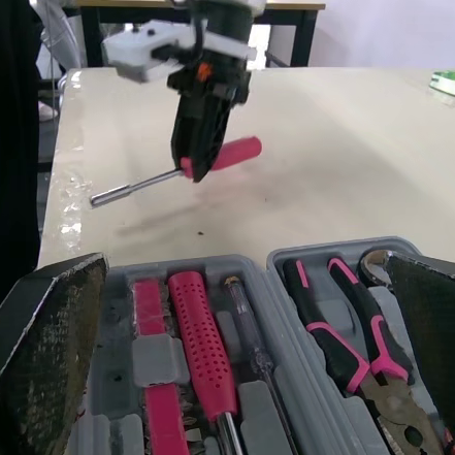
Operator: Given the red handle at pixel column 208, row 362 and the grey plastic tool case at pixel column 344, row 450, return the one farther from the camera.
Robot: red handle
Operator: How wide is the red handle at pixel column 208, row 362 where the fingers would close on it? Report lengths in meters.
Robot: 0.021
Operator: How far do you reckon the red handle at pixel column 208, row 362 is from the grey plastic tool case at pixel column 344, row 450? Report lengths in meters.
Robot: 0.077
